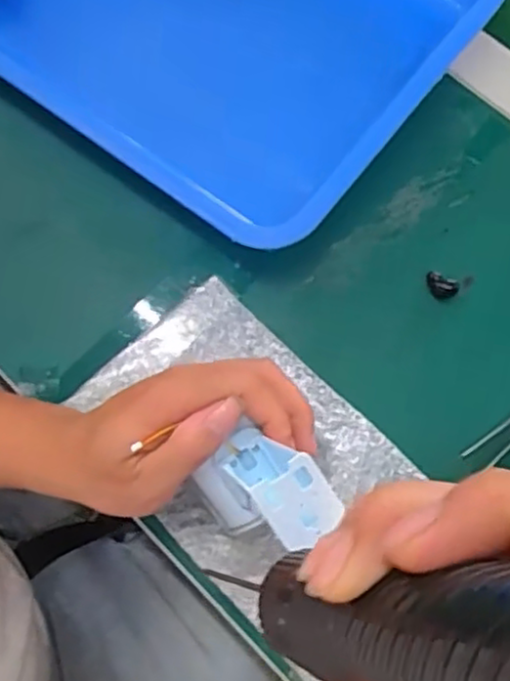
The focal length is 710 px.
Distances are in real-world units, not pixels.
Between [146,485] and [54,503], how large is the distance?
28.6 centimetres

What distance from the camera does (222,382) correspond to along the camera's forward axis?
34.5 cm

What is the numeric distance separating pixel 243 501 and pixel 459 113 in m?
0.291

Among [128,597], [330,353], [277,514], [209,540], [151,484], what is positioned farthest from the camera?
[128,597]

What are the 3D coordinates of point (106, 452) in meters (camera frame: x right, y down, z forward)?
(-0.071, 0.055, 0.346)

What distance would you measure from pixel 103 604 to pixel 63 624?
32mm

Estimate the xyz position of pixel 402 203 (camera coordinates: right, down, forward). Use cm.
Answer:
(9.5, -8.6, 45.3)

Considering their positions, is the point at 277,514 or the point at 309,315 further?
the point at 309,315

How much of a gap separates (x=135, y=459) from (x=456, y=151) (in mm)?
287

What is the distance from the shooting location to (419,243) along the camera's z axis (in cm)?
45.1

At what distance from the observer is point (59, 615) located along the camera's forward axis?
1.734ft

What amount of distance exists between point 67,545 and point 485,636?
19.67 inches

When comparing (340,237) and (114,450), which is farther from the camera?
(340,237)

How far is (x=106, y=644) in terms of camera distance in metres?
0.526

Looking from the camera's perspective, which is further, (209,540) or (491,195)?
(491,195)

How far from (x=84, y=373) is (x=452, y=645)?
351mm

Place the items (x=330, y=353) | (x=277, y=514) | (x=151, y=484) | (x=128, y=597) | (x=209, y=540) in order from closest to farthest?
(x=277, y=514) → (x=151, y=484) → (x=209, y=540) → (x=330, y=353) → (x=128, y=597)

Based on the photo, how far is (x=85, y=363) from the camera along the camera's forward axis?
446mm

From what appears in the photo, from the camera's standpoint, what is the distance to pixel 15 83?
477 millimetres

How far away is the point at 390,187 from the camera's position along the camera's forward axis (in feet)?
1.482

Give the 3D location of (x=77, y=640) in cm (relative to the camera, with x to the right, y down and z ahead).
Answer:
(-13.1, 22.4, 52.4)

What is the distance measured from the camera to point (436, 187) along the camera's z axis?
1.494 ft

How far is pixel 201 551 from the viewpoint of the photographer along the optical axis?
391mm
